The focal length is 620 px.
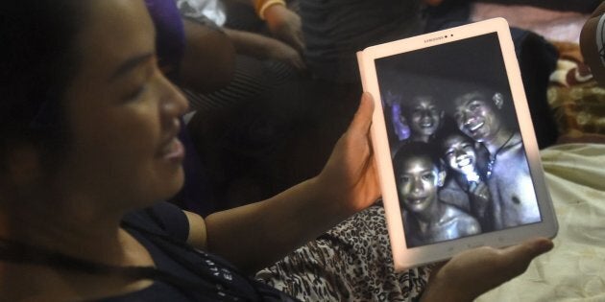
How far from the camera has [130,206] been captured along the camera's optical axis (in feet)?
1.38

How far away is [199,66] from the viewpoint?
639mm

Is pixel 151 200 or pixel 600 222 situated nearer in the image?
pixel 151 200

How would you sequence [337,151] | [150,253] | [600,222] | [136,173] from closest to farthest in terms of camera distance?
[136,173] → [150,253] → [337,151] → [600,222]

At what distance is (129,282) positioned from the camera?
455 millimetres

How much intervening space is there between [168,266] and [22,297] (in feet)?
0.40

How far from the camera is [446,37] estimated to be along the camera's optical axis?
59 cm

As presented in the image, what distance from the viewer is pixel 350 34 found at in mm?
856

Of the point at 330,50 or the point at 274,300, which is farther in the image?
the point at 330,50

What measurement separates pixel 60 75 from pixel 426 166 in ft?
1.12

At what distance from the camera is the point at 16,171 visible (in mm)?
363

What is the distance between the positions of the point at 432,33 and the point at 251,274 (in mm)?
315

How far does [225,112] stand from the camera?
79 cm

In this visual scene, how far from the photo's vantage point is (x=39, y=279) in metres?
0.41

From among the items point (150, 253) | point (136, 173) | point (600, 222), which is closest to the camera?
point (136, 173)

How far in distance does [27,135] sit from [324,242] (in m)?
0.42

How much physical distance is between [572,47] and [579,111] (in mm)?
151

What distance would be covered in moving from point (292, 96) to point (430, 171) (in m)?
0.34

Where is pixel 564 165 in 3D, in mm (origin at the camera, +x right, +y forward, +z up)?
(362, 862, -20)

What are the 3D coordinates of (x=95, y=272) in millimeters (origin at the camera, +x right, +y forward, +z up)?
(-146, 440, -86)

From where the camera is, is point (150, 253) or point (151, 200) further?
point (150, 253)

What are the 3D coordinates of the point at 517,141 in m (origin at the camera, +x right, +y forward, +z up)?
(0.19, 0.55, 0.01)

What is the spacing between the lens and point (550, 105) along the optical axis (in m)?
1.01
